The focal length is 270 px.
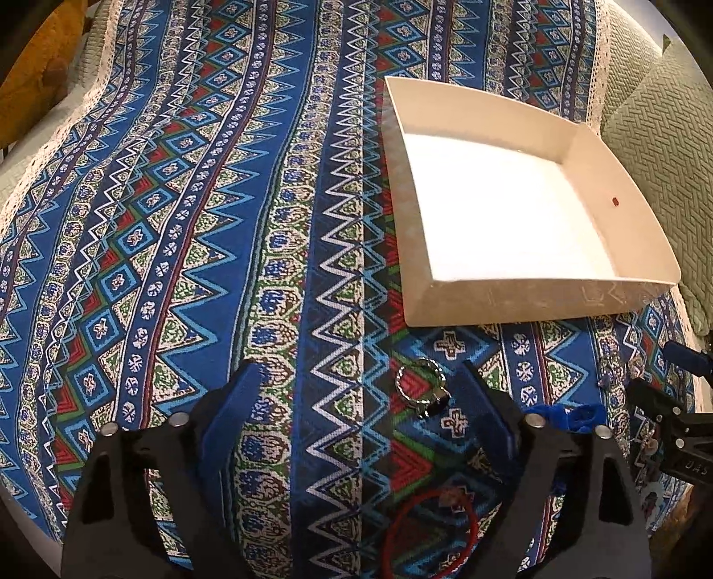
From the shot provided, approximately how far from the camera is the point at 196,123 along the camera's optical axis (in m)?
0.197

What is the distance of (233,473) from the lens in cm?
9.2

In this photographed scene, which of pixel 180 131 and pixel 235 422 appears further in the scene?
pixel 180 131

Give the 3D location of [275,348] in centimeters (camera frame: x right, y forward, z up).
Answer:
(-3.7, 12.0, -2.6)

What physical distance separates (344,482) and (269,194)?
0.166 meters

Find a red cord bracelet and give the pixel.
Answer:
(430, 532)

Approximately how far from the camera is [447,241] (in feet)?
0.486

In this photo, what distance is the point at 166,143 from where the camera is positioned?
0.185 metres

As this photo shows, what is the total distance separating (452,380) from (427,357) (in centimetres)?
1.7

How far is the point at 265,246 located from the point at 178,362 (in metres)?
0.079

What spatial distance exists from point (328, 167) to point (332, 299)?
0.102 m

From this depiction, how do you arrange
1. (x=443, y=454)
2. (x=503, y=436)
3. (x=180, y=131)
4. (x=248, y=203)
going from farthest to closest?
(x=180, y=131) → (x=248, y=203) → (x=443, y=454) → (x=503, y=436)

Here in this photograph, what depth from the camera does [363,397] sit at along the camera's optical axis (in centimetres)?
11.1

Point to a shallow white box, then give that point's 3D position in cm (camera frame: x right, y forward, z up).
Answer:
[526,303], at (7.4, 10.2, -0.5)

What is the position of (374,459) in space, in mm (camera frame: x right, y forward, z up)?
(8, 98, -70)

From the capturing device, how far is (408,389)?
0.113 m

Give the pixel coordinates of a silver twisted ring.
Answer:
(421, 386)

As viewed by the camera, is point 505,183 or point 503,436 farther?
point 505,183

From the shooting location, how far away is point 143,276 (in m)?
0.136

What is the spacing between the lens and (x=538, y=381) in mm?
113
